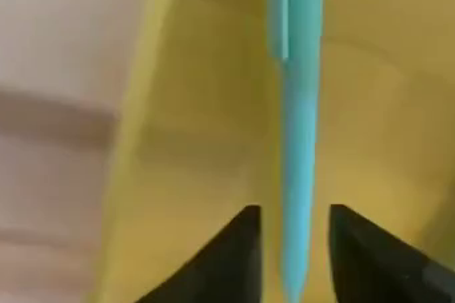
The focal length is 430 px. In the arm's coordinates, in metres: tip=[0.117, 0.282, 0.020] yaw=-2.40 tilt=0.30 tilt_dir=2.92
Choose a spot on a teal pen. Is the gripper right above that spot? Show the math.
Teal pen: at (294, 108)
Where the gripper would land: (278, 161)
Error right in the picture ≈ 0.004 m
Error up in the picture ≈ 0.018 m
Picture right, in the arm's axes = (cos(yaw), sin(yaw)) = (cos(-2.40), sin(-2.40)) = (-0.737, -0.675)
Picture up, in the arm's axes = (-sin(yaw), cos(yaw)) = (0.675, -0.737)
Move = error right × picture right + error up × picture up = 0.004 × (-0.737, -0.675) + 0.018 × (0.675, -0.737) = (0.009, -0.016) m
New position = tip + move = (0.117, 0.282) + (0.009, -0.016) = (0.126, 0.266) m
Distance to move = √(0.009² + (-0.016)²) = 0.018 m
Lined up (within 0.02 m)? 0.018 < 0.02, so yes
